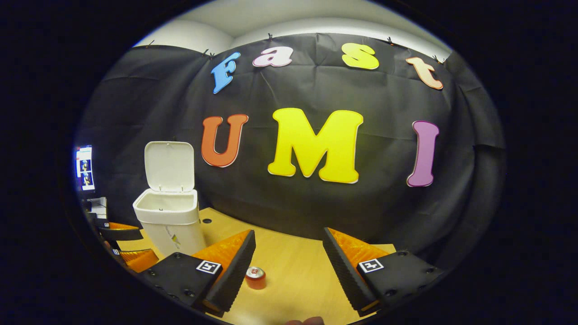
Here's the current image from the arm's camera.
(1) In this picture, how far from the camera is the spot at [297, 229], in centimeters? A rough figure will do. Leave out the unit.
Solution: 62
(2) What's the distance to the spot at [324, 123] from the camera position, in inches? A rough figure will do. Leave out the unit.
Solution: 20
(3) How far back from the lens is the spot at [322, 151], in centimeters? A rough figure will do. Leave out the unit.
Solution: 53
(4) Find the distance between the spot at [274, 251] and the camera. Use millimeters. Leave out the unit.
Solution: 514
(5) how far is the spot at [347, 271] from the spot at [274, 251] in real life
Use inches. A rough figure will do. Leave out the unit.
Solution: 22
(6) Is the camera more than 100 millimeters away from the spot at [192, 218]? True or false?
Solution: True.
